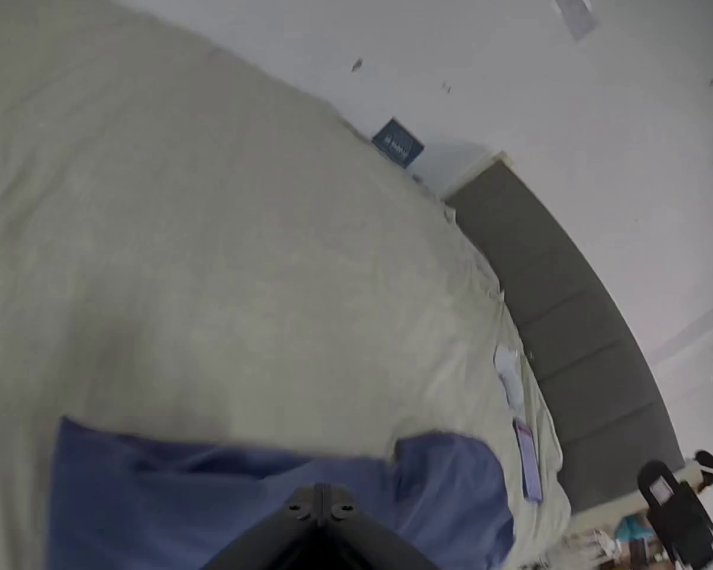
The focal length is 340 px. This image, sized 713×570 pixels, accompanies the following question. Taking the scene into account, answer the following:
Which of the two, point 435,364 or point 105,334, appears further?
point 435,364

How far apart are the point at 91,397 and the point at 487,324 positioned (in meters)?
0.715

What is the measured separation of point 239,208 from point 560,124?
4.555 ft

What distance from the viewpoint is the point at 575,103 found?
3.478ft

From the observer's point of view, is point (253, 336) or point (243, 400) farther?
point (253, 336)

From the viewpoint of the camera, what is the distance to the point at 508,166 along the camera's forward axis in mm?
1164

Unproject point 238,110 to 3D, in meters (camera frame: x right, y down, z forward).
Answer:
(-0.178, -0.288, 0.475)

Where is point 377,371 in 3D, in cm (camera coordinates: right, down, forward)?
(2.3, 9.1, 34.5)

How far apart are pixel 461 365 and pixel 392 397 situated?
21.0 centimetres

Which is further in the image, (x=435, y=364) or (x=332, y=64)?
(x=332, y=64)

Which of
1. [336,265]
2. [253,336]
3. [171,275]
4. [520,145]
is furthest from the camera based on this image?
[520,145]

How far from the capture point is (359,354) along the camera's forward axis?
0.337 metres

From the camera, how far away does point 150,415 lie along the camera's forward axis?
0.157 meters

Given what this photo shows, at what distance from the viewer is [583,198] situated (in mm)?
1407

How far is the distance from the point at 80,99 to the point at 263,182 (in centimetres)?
23.9

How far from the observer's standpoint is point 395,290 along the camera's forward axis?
1.555 feet

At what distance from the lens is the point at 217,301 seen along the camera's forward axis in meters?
0.242

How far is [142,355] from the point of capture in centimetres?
17.4

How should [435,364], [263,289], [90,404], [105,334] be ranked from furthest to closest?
[435,364]
[263,289]
[105,334]
[90,404]

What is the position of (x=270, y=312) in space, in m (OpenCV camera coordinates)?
(-0.073, 0.022, 0.278)

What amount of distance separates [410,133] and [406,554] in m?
1.257

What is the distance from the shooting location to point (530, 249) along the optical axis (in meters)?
0.895
